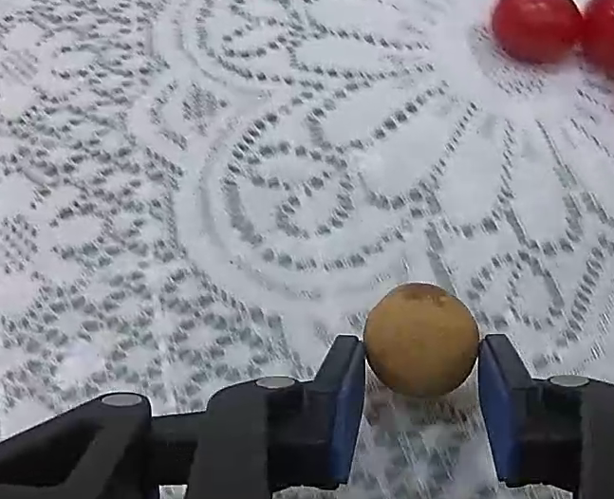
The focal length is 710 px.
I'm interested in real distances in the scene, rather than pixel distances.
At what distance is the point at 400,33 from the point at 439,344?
0.459 ft

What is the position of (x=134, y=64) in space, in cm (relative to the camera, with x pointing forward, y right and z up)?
(23.9, -6.2, 6.3)

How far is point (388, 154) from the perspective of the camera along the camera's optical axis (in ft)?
0.724

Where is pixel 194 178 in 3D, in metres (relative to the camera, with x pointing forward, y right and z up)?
(0.214, -0.035, 0.021)

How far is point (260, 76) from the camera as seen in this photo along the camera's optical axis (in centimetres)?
23.6

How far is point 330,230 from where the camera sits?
207 millimetres

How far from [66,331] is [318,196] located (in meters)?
0.084

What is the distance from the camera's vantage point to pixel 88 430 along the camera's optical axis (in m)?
0.095

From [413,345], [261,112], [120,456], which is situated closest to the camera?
[120,456]

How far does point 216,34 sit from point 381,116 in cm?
6.9

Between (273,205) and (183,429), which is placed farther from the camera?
(273,205)

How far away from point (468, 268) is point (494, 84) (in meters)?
0.074

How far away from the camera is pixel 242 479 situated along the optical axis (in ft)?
0.270

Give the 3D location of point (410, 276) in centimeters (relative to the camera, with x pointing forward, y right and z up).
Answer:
(19.9, 2.9, -0.8)

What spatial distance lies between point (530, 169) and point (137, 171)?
0.125 metres

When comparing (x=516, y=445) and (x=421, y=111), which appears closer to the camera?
(x=516, y=445)

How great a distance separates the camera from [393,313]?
15.4 centimetres

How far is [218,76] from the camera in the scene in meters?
0.234

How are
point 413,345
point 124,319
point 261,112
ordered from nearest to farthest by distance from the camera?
point 413,345 < point 124,319 < point 261,112

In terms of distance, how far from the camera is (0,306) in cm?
19.1

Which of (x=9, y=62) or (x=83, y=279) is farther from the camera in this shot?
(x=9, y=62)

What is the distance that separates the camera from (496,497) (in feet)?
0.548

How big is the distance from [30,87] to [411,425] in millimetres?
168
